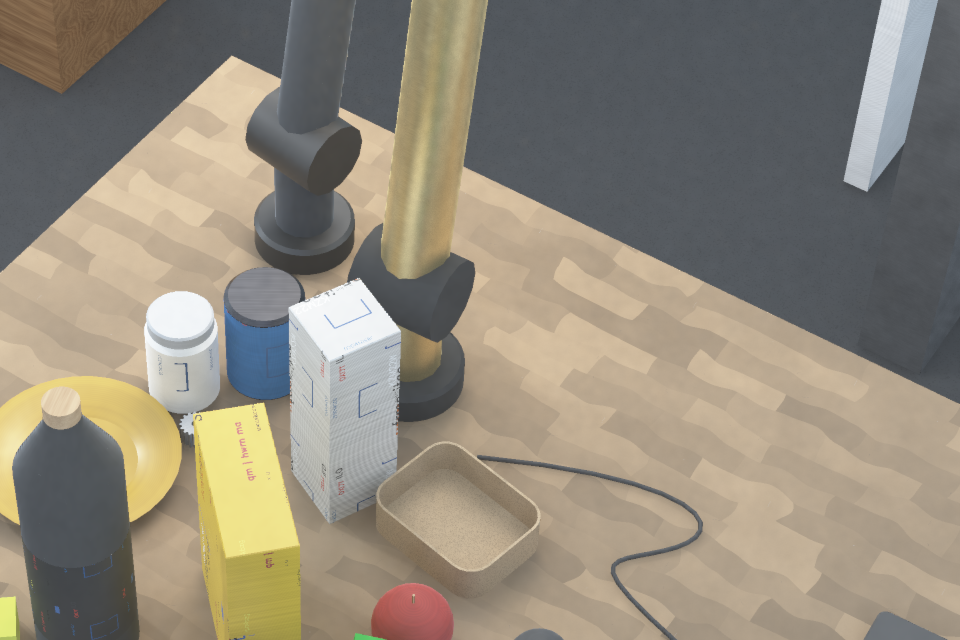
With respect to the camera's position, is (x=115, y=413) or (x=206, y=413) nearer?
(x=206, y=413)

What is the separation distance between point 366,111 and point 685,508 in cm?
147.4

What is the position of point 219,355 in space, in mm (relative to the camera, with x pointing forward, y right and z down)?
(2431, -246, 34)

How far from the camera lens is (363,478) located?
2.283 metres

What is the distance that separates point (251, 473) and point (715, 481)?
19.44 inches

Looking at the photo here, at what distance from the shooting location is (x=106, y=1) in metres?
3.670

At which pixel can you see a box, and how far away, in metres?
(246, 527), 2.030 metres

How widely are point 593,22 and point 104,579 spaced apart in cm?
191.8

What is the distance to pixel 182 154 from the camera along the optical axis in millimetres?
2608

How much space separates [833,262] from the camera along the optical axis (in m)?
3.526

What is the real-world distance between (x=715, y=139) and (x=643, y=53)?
0.660 feet

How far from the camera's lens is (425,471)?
7.663 ft

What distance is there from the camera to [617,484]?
234.9 cm

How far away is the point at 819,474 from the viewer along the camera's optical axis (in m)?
2.367

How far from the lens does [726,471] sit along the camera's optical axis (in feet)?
7.758

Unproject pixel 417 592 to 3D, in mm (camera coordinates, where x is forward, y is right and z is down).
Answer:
(2180, -53, 231)

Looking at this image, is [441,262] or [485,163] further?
[485,163]

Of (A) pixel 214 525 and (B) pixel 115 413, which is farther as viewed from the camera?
(B) pixel 115 413
